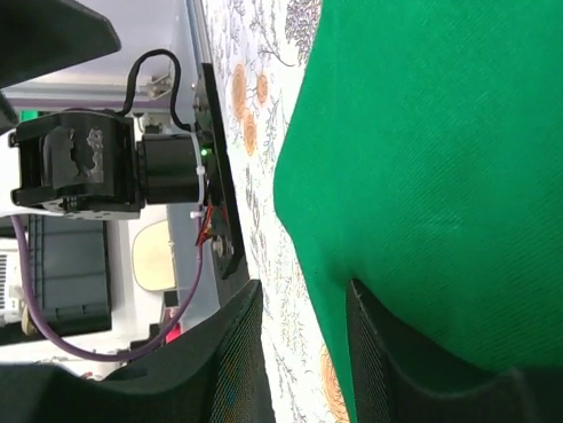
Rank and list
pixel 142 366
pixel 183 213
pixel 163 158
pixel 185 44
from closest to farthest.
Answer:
pixel 142 366 < pixel 163 158 < pixel 185 44 < pixel 183 213

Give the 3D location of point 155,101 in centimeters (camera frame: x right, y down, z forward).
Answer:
(-18.5, -16.1, 67.8)

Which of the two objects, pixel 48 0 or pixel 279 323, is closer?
pixel 48 0

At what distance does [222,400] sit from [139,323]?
225.9cm

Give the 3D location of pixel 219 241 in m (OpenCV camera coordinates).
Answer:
(-0.054, 0.026, 0.398)

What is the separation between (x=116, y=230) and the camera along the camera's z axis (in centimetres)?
233.3

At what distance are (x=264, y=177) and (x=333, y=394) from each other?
13.5 centimetres

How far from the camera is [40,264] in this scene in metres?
2.104

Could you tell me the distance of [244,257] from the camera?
35.7 cm

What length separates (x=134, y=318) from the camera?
7.168 feet

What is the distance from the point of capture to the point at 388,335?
0.304 ft

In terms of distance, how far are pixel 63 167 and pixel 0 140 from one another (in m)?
0.065

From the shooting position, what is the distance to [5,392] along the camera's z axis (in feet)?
0.111

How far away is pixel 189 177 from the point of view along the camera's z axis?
1.280ft

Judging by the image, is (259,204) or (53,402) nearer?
(53,402)

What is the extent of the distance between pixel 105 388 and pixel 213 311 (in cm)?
44.6

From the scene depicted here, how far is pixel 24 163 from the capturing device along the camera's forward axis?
1.154ft

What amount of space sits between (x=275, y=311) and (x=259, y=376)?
0.075 meters

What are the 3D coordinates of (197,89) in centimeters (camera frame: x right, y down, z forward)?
(-8.5, -12.3, 46.8)

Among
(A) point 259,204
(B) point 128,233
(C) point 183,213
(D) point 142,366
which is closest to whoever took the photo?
(D) point 142,366

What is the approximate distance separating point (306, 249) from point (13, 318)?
7.832ft

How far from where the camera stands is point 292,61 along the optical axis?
22.8 centimetres
